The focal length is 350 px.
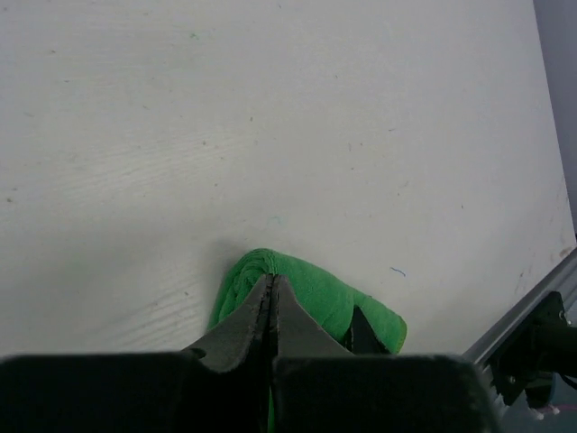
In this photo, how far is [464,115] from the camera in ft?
1.418

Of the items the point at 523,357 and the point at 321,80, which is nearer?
the point at 321,80

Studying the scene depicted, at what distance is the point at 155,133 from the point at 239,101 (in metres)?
0.069

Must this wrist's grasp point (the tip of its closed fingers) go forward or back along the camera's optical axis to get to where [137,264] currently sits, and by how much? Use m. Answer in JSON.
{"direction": "forward", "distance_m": 0.076}

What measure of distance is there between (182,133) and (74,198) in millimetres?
80

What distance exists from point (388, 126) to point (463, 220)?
15.9 centimetres

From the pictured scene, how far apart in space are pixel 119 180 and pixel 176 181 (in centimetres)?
3.5

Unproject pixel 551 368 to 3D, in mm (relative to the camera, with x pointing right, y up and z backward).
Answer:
(332, -193, -449)

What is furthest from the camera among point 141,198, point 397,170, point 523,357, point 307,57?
point 523,357

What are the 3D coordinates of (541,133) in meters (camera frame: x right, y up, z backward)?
(0.389, 0.134, -0.547)

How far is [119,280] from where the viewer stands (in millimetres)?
218

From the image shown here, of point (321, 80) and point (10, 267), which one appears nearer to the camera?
point (10, 267)

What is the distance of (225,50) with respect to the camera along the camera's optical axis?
26.4cm

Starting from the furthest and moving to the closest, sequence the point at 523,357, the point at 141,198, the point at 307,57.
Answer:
the point at 523,357 > the point at 307,57 > the point at 141,198

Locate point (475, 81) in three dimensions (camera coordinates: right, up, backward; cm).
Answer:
(23.4, 17.8, -45.0)

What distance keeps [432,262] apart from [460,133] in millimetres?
165

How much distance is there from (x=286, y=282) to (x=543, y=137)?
1.956ft

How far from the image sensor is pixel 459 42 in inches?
17.04

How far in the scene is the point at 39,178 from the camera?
198mm

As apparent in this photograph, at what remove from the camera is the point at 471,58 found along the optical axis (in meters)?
0.447

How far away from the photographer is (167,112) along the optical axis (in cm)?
23.8

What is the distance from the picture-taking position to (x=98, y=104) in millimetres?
216

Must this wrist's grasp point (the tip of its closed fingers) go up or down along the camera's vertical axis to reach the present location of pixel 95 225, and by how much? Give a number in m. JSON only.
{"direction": "up", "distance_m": 0.021}

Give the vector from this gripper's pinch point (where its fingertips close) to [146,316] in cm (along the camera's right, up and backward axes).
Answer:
(-8.7, -3.8, -7.7)

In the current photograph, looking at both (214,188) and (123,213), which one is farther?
(214,188)

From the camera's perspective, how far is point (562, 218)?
1.892ft

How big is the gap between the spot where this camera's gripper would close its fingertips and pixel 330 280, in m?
0.119
